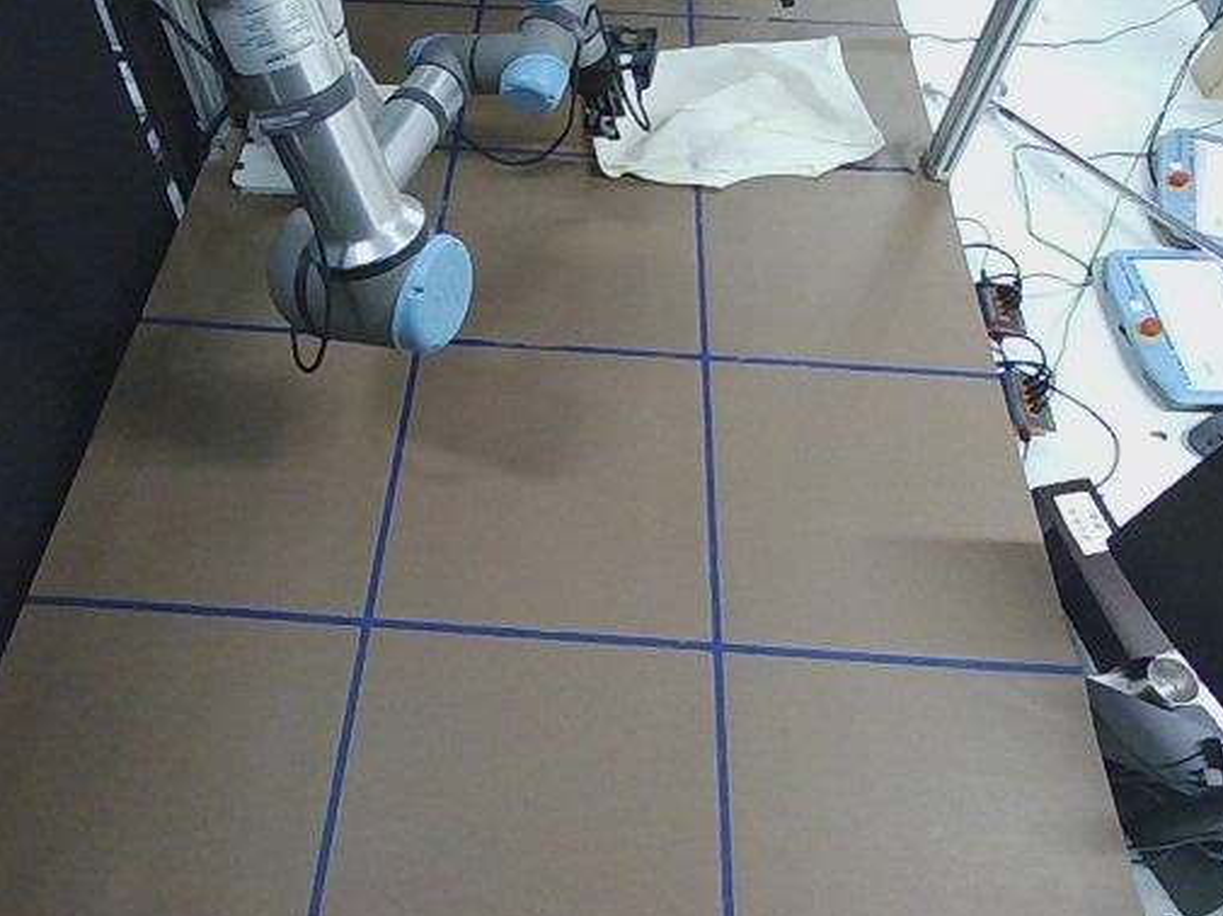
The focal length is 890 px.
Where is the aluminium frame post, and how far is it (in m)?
(1013, 13), 1.190 m
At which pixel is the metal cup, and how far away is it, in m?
(1175, 679), 1.061 m
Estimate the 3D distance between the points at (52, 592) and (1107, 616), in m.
1.245
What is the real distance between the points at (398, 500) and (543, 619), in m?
0.234
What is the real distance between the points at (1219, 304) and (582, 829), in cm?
126.5
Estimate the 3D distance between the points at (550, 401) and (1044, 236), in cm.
93.3
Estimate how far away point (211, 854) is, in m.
0.887
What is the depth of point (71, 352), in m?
1.172
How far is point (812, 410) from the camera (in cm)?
118.6
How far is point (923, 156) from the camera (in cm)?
144.0
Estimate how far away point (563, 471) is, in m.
1.131
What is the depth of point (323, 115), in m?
0.730
